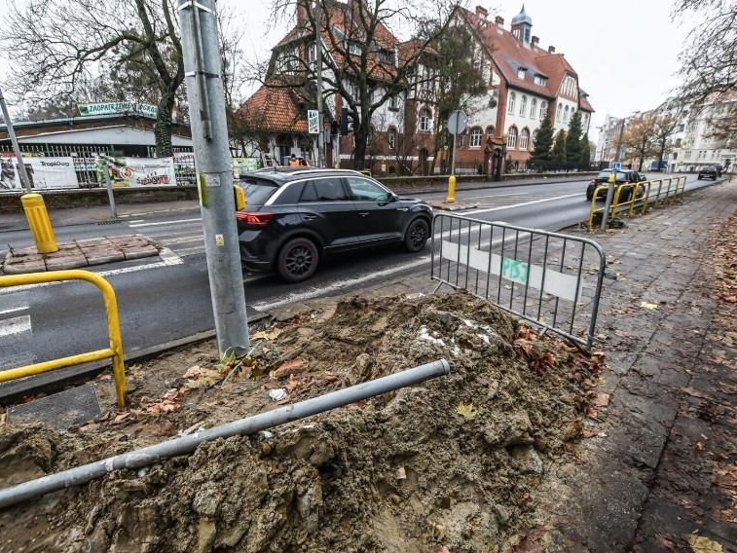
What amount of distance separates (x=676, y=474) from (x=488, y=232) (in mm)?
8292

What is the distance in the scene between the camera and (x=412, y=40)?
77.6ft

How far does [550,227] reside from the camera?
11501 millimetres

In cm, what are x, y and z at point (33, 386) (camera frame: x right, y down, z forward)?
(-293, 96, 349)

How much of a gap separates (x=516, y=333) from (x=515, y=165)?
51.4m

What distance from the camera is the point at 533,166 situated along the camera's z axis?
50.4 metres

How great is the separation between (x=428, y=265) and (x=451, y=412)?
502cm

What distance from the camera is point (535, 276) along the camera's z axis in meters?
4.20

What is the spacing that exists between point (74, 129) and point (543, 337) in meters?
30.2

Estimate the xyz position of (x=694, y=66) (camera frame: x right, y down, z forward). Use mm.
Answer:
(14738, -9477, 17580)

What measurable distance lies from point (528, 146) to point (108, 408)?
203 feet

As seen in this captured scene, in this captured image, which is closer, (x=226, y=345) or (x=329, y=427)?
(x=329, y=427)

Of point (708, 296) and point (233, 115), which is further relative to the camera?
point (233, 115)

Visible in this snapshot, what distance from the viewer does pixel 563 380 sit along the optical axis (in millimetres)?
3392

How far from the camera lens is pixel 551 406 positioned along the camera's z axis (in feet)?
9.90

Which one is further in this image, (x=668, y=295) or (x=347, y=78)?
(x=347, y=78)

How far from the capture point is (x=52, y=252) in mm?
8043

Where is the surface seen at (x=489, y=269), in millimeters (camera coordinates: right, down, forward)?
(1452, -89, 4706)

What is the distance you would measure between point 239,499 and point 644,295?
6.22 metres

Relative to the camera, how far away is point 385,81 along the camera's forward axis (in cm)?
2583

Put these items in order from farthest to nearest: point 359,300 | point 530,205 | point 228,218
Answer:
point 530,205 > point 359,300 > point 228,218

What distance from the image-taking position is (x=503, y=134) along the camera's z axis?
50.4 metres

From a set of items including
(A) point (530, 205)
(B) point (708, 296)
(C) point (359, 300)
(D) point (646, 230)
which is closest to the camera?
(C) point (359, 300)
